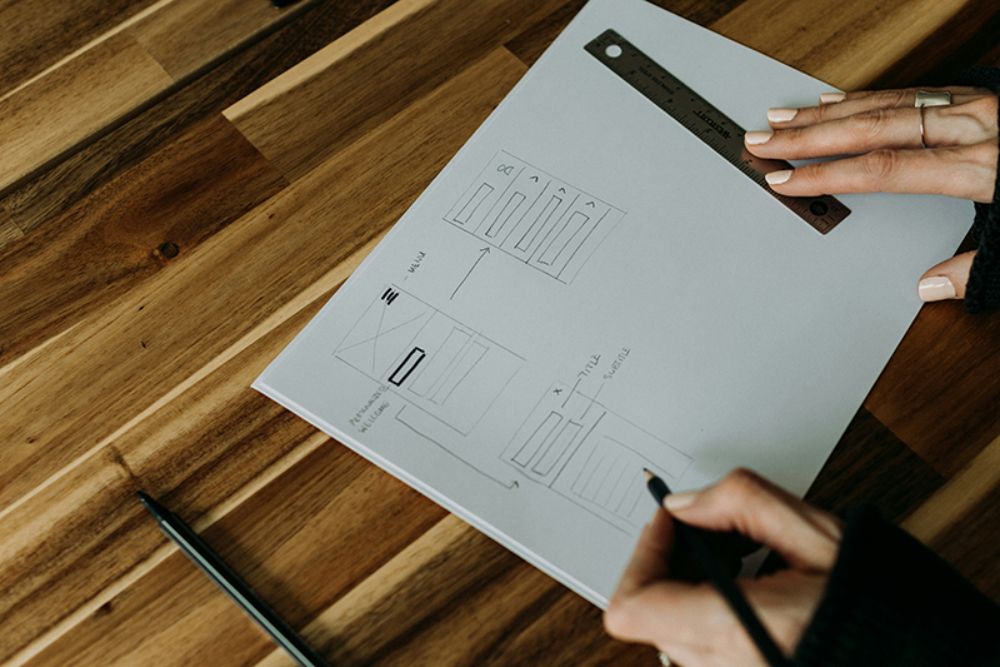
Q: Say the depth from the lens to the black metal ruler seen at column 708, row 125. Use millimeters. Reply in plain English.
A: Seen from the camera, the black metal ruler seen at column 708, row 125 lies at a depth of 408 mm.
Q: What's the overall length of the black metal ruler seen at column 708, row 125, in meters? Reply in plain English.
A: The physical length of the black metal ruler seen at column 708, row 125 comes to roughly 0.15 m.
